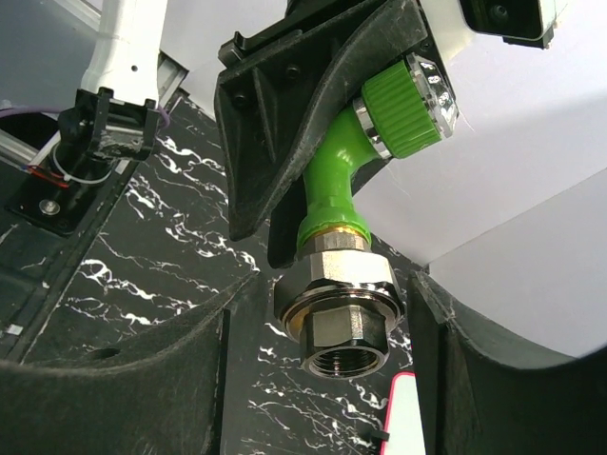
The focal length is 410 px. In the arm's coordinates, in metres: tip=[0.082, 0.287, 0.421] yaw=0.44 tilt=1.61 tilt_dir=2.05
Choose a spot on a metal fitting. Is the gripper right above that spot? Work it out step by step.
Metal fitting: at (337, 300)
Where the gripper would land: (334, 279)
Error right in the picture: about -0.011 m
Error up in the picture: about -0.021 m
Picture right, in the arm's axes = (cos(yaw), sin(yaw)) = (cos(0.44), sin(0.44)) = (0.905, 0.426)
Picture up, in the arm's axes = (-sin(yaw), cos(yaw)) = (-0.426, 0.905)
Move = error right * picture right + error up * picture up = -0.011 * (0.905, 0.426) + (-0.021) * (-0.426, 0.905) = (-0.001, -0.024) m
Target = tip + move = (0.082, 0.287) + (-0.001, -0.024) = (0.081, 0.263) m
Distance to move = sqrt((-0.001)^2 + (-0.024)^2) = 0.024 m
Lined up (within 0.02 m)? 0.024 >= 0.02, so no
